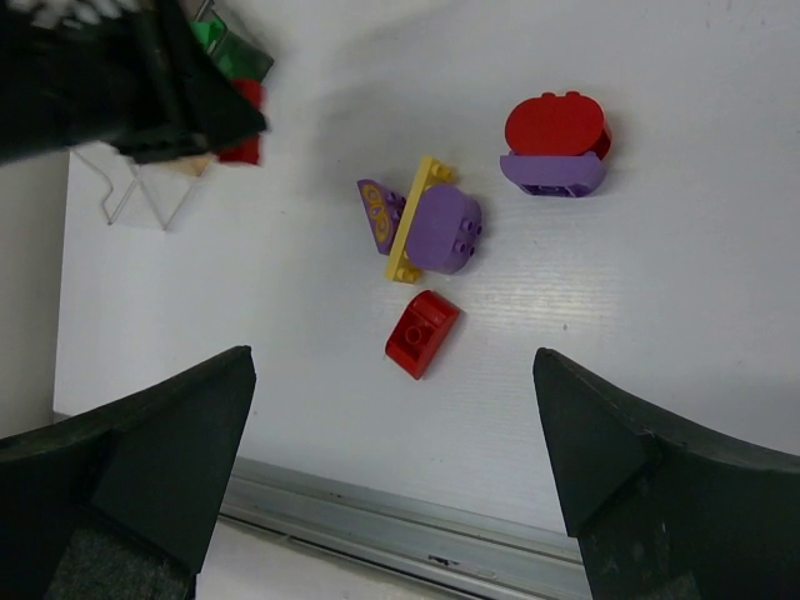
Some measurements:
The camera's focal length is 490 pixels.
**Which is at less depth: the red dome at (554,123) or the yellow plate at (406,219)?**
the red dome

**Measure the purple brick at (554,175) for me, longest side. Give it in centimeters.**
6.4 centimeters

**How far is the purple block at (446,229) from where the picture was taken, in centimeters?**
34.6 centimeters

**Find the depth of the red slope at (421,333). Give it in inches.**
14.3 inches

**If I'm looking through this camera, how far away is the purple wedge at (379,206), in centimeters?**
37.6 centimeters

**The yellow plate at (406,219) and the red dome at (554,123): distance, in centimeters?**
12.0 centimeters

